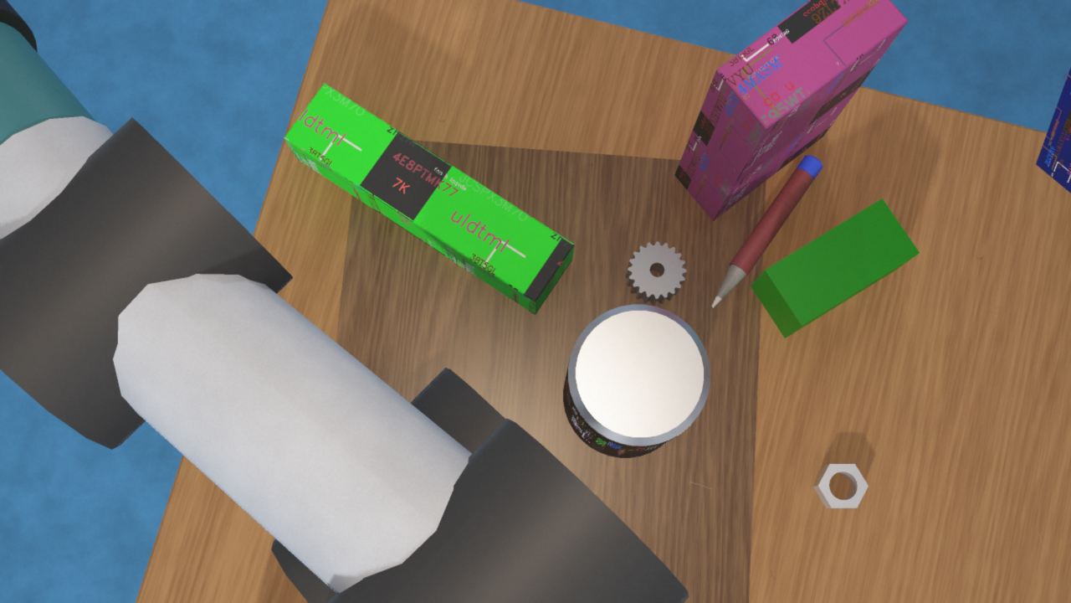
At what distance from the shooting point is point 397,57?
763mm

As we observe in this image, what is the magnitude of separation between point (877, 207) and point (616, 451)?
21.0 cm

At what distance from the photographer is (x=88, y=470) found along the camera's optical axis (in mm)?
1479

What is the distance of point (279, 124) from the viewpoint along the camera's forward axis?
1.565m

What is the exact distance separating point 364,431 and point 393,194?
0.861ft

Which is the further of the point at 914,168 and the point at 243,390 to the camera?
the point at 914,168

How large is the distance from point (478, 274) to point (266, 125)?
925mm

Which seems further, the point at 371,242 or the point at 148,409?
the point at 371,242

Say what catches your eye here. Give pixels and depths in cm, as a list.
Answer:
- gear [660,264]: 71.7 cm
- nut [854,480]: 70.2 cm

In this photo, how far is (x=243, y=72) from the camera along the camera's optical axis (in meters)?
1.578

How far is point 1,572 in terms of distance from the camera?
145.5cm

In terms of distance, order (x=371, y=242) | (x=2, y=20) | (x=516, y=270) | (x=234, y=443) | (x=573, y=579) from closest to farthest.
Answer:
(x=573, y=579) < (x=234, y=443) < (x=2, y=20) < (x=516, y=270) < (x=371, y=242)

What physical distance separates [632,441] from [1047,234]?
32.2 centimetres

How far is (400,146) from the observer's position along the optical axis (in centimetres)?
70.7

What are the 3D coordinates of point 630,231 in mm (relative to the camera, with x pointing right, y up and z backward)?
(59, 44, -741)

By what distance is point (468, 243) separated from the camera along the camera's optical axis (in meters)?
0.696

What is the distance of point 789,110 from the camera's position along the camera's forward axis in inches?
22.55

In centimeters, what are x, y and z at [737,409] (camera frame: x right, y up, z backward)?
(12.2, -6.6, -72.0)
